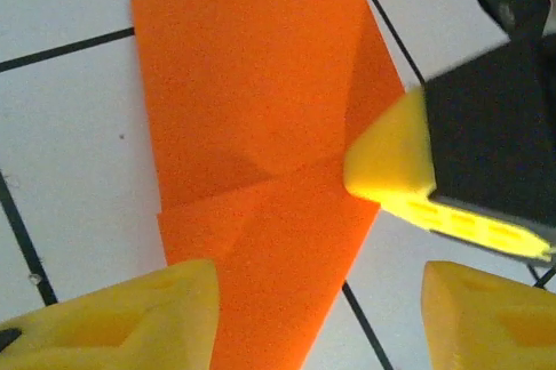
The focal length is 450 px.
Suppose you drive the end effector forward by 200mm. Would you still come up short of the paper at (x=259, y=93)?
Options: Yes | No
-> No
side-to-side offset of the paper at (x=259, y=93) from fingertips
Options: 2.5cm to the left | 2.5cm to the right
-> 2.5cm to the left
